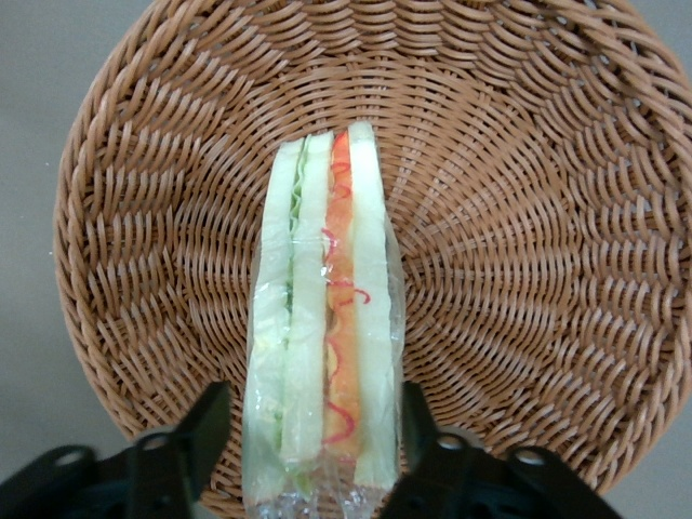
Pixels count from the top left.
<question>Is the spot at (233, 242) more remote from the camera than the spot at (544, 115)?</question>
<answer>yes</answer>
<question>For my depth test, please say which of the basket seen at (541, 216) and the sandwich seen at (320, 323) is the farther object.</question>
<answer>That would be the basket.</answer>
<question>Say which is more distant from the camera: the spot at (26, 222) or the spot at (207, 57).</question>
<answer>The spot at (26, 222), it's more distant.</answer>
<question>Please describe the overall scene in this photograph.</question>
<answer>A round, brown woven basket rests on a plain grey surface and fills most of the view. Inside it lies a sandwich in clear plastic wrapping, with white bread and layers of green and orange filling. Two black gripper fingers extend into view from the bottom edge, one on each side of the sandwich.</answer>
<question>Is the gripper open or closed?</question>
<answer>The gripper is open.</answer>
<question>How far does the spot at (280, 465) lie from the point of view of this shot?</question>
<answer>Around 12.4 cm.</answer>
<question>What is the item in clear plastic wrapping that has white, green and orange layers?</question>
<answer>A wrapped sandwich.</answer>
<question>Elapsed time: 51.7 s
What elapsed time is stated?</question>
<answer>51.7 s</answer>
